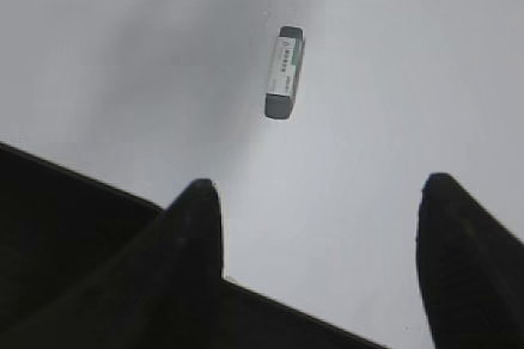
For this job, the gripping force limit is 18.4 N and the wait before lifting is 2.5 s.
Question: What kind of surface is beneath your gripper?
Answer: It is a plain, smooth, pale surface, with a dark area along its lower-left edge.

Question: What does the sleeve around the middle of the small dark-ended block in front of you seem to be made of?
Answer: It looks like printed paper or thin card.

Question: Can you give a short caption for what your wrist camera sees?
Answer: A small grey eraser in a printed sleeve lies beyond two dark gripper fingers.

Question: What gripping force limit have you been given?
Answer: 18.4 N

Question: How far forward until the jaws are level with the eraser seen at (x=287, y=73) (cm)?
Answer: 23.4 cm.

